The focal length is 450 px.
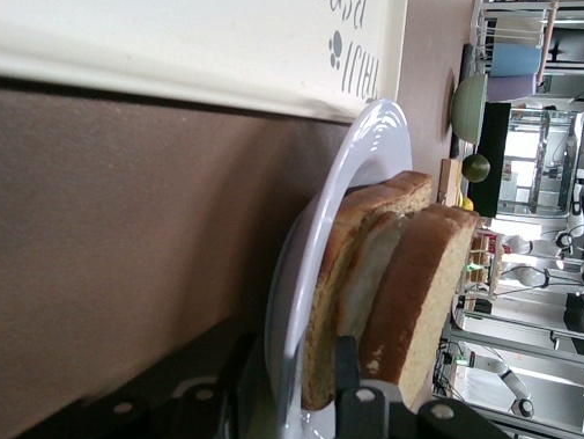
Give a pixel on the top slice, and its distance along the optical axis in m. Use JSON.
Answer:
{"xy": [431, 284], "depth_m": 0.167}

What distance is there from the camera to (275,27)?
0.170 meters

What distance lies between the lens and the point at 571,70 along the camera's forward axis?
1.558m

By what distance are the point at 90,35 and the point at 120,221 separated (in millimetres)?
44

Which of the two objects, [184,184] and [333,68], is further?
[333,68]

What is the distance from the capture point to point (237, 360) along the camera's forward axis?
143 millimetres

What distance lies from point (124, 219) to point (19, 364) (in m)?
0.038

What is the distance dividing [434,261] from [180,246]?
0.093 metres

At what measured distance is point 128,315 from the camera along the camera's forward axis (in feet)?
0.403

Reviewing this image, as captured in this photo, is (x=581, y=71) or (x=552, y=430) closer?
(x=552, y=430)

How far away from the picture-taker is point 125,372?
0.125m

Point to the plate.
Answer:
(350, 172)

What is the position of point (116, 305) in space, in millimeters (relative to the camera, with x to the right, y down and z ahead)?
(-45, 22, 118)

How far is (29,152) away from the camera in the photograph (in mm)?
91

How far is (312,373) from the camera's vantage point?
0.181 meters

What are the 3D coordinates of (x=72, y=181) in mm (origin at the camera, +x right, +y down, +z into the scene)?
(-48, -8, 101)

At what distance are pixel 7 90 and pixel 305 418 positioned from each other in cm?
15.7

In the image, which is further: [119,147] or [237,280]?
[237,280]

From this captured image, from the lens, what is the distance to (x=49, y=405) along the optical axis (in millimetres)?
104
